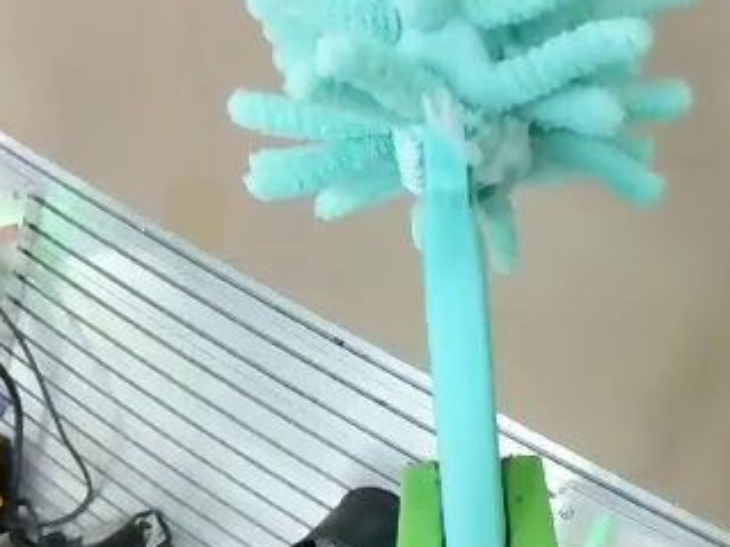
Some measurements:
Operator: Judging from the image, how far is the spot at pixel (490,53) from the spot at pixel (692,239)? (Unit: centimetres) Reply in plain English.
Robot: The spot at pixel (692,239) lies at a distance from the spot at pixel (490,53) of about 34.7 centimeters.
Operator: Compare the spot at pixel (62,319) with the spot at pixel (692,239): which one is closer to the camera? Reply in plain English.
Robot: Between the spot at pixel (62,319) and the spot at pixel (692,239), the one closer to the camera is the spot at pixel (692,239).
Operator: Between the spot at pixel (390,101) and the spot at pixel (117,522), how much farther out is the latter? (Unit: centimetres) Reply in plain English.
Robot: From the viewpoint, the spot at pixel (117,522) is farther than the spot at pixel (390,101) by approximately 70.3 centimeters.
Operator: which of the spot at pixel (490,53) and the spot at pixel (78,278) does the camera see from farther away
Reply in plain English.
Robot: Of the spot at pixel (490,53) and the spot at pixel (78,278), the more remote from the camera is the spot at pixel (78,278).
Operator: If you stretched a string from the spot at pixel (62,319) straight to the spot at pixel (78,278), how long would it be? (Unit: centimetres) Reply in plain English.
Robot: The Euclidean distance from the spot at pixel (62,319) to the spot at pixel (78,278) measures 5.3 centimeters.
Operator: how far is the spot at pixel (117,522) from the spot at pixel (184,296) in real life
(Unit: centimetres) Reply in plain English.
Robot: The actual distance between the spot at pixel (184,296) and the spot at pixel (117,522) is close to 26.7 centimeters.
